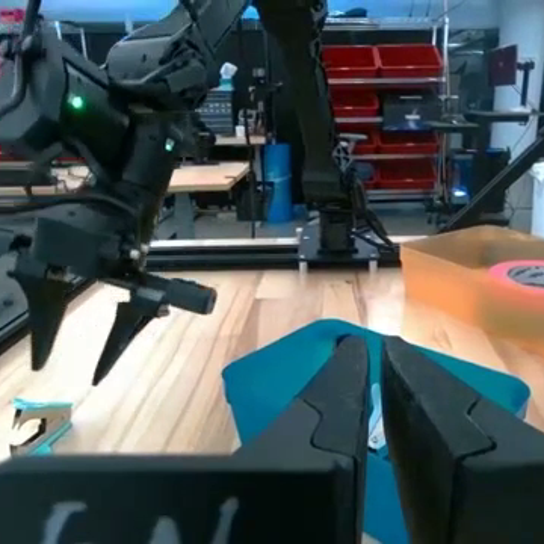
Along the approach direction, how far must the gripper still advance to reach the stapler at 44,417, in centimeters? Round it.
22 cm.
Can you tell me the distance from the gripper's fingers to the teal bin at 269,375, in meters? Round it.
0.28 m.
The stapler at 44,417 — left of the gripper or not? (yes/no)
Yes.
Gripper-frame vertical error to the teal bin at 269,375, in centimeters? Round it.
14 cm down.
